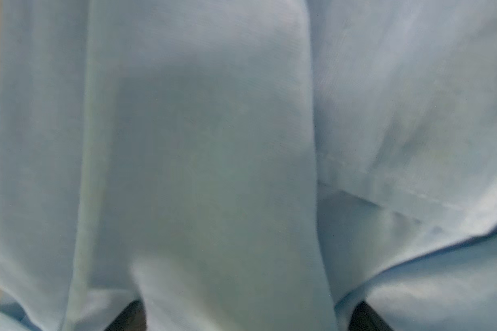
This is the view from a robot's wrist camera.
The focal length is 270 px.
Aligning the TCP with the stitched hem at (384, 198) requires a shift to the right.
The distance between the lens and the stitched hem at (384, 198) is 7.8 centimeters.
